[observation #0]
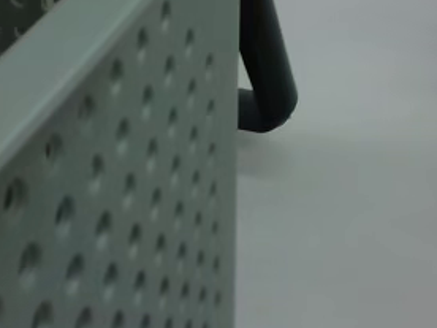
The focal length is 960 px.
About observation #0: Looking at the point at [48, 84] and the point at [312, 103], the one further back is the point at [312, 103].
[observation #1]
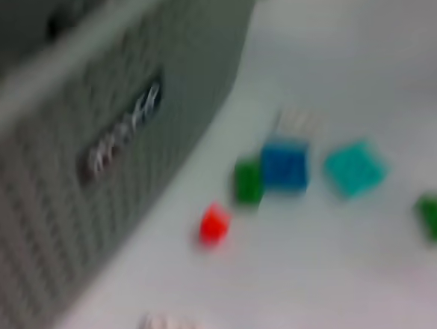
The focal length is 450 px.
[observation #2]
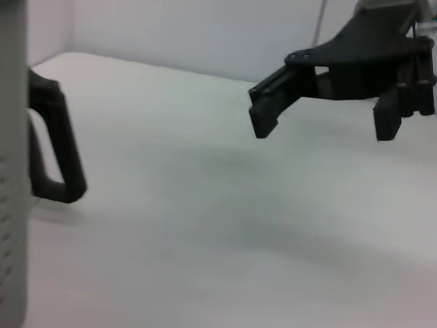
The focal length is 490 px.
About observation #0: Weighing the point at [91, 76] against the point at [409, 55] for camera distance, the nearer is the point at [91, 76].
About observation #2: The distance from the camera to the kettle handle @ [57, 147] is 13.8 inches.
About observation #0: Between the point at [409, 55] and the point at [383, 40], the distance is 0.6 inches.
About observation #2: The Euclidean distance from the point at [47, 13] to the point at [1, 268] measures 22.7 inches.
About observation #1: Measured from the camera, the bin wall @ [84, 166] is 7.1 inches away.
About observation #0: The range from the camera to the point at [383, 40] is 16.9 inches.
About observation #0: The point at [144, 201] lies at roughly 6.2 inches from the camera.
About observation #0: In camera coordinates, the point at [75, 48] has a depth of 4.3 inches.
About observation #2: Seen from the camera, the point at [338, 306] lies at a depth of 13.1 inches.
